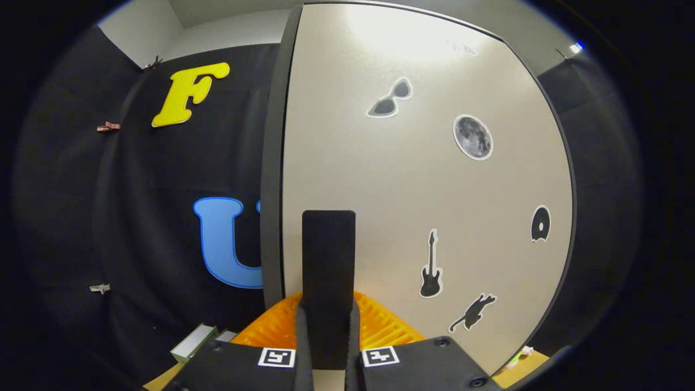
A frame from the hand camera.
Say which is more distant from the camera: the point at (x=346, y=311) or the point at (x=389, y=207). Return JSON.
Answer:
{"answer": "point at (x=389, y=207)"}
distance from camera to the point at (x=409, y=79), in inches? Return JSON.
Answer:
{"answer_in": 6.5}
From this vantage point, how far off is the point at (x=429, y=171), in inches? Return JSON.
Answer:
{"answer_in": 6.1}
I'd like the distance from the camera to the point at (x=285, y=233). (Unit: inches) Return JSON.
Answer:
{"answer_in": 5.8}
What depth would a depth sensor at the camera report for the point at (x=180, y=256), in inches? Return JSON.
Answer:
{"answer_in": 18.5}
